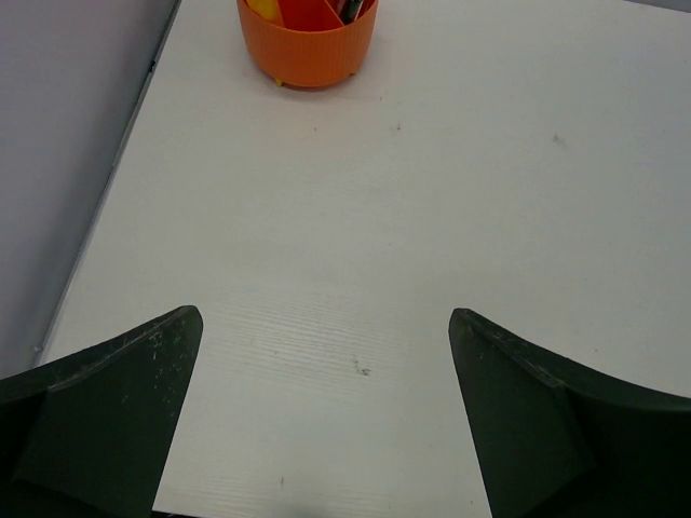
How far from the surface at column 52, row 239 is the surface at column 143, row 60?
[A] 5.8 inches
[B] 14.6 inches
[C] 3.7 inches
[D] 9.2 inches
[D] 9.2 inches
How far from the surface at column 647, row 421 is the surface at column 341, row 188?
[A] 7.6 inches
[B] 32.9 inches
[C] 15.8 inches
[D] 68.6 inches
[C] 15.8 inches
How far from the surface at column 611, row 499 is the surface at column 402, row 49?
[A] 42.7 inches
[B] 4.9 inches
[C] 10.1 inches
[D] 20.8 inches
[D] 20.8 inches
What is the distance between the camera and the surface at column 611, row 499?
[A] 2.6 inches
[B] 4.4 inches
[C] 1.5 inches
[A] 2.6 inches
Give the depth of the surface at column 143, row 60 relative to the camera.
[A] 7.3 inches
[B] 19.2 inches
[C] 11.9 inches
[B] 19.2 inches
